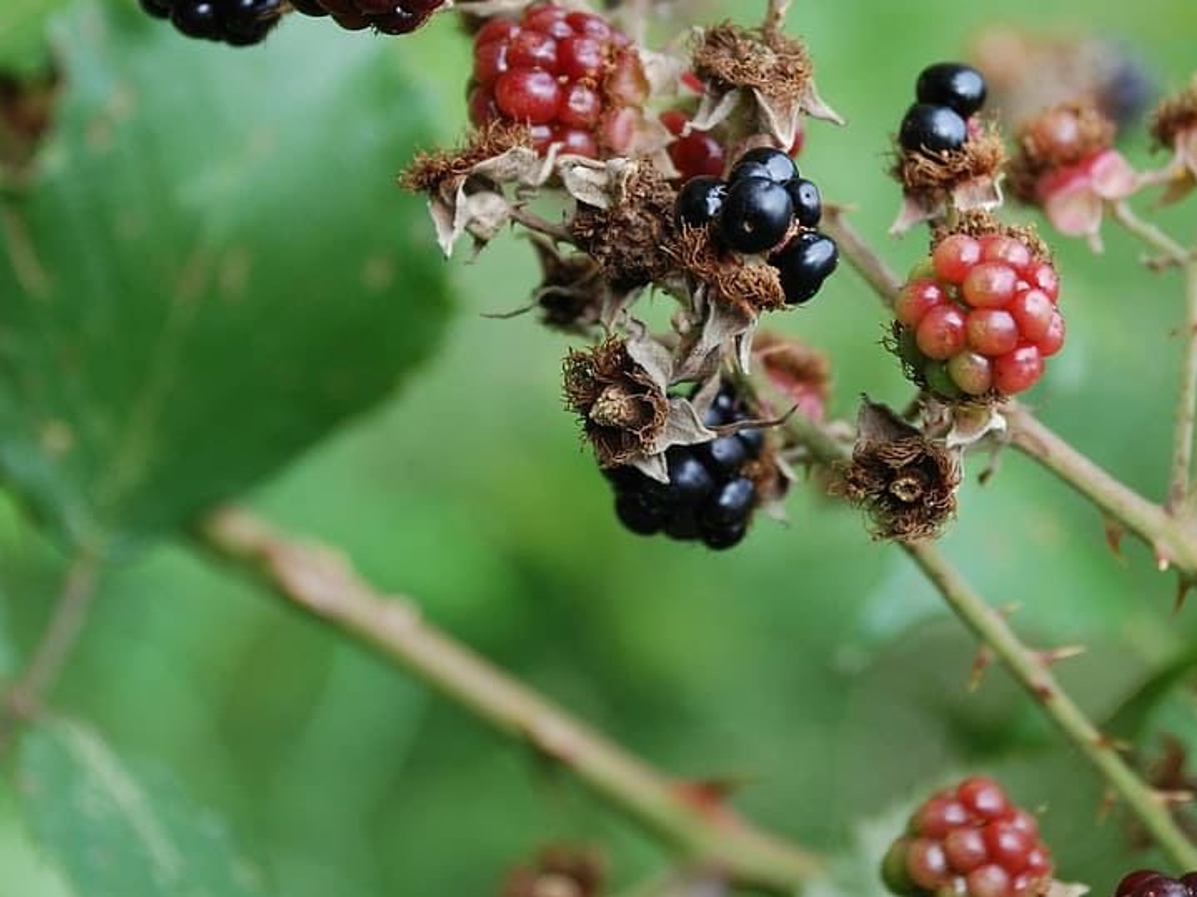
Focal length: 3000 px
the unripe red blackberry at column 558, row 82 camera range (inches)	9.3
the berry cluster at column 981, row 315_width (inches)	0.5
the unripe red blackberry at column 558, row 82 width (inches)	0.5
